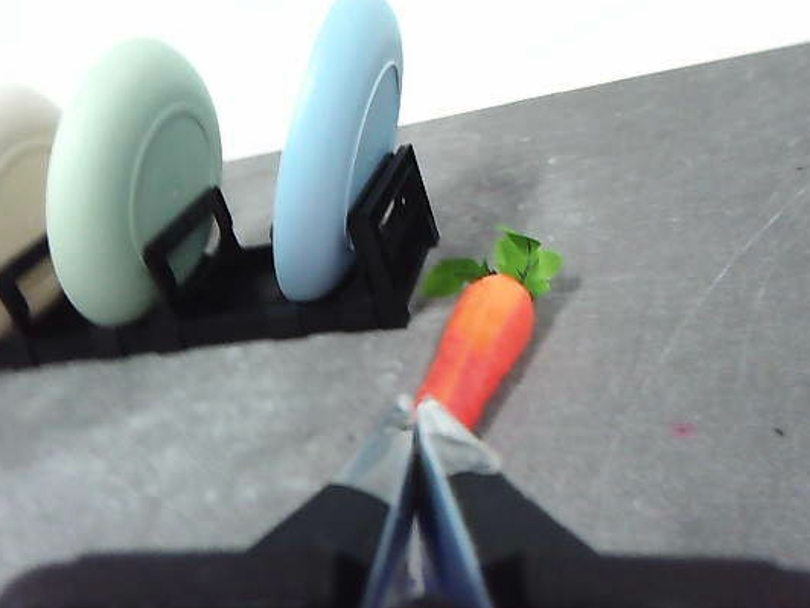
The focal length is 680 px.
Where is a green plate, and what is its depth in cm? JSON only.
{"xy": [124, 176], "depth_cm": 40.6}
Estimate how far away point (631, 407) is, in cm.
32.0
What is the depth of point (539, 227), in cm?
49.7
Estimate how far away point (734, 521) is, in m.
0.26
